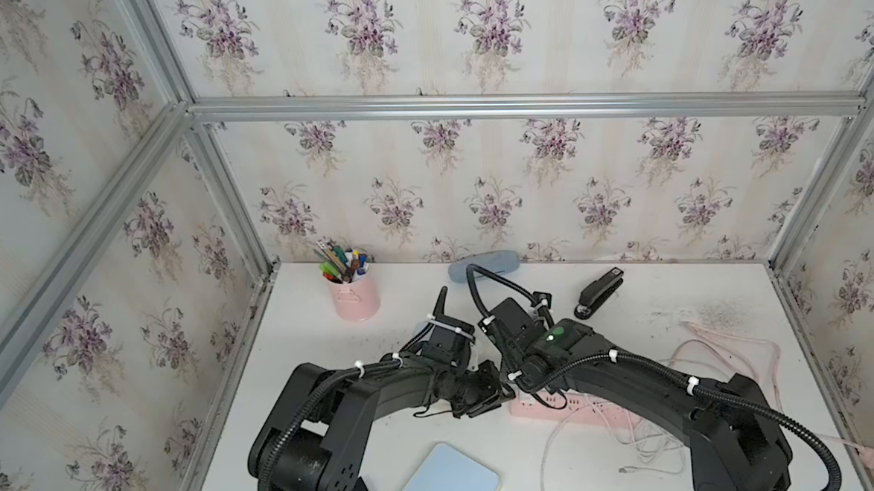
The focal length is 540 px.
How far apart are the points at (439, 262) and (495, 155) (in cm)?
29.6
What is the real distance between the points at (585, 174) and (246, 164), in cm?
67.0
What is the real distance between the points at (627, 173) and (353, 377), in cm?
74.9
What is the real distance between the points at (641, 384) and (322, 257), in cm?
71.4
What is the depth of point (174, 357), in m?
0.94
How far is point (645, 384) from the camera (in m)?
0.57
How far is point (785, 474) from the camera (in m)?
0.56
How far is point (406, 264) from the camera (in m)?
1.24
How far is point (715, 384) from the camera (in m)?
0.55
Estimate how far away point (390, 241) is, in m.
1.21
